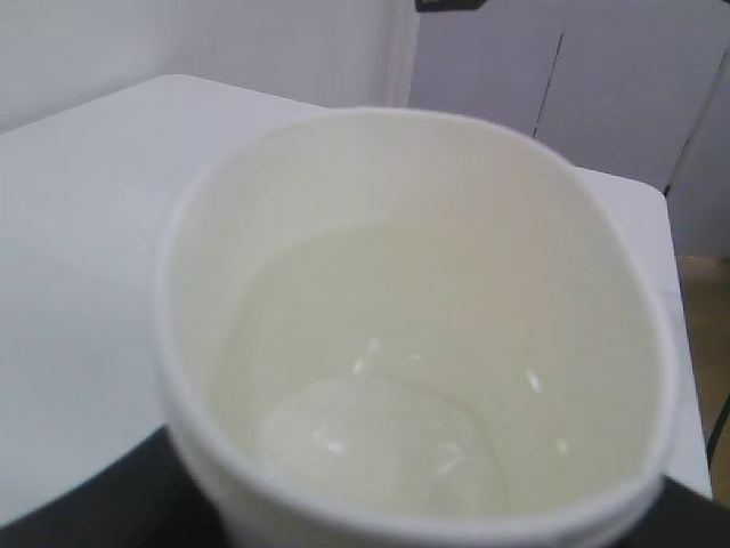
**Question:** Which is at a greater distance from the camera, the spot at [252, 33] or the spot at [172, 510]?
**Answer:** spot at [252, 33]

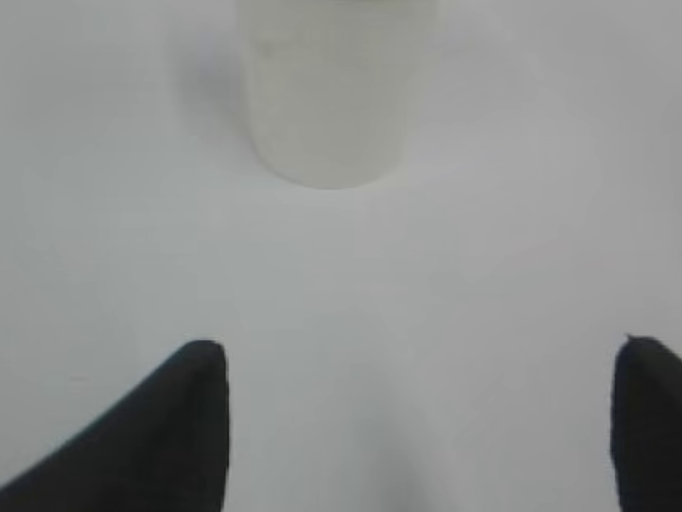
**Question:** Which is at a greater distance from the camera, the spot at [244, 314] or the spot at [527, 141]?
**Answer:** spot at [527, 141]

